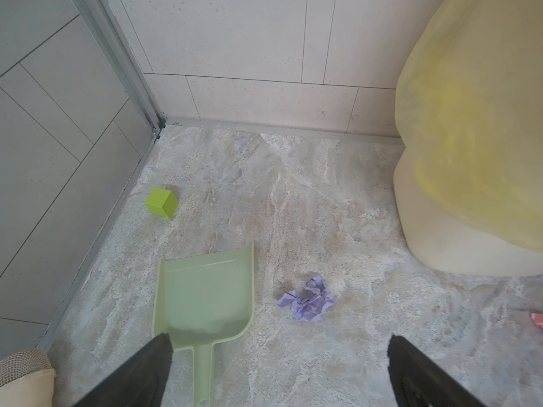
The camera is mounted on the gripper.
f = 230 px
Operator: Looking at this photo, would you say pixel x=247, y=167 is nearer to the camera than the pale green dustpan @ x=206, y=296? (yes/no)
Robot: No
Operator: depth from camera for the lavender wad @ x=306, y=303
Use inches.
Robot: ~10.6 in
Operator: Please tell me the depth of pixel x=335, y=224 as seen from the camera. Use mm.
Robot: ~337 mm
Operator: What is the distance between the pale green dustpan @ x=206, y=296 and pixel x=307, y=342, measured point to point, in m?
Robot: ~0.139 m
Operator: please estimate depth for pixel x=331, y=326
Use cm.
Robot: ~26.7 cm
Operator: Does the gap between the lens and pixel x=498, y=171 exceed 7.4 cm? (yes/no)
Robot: Yes
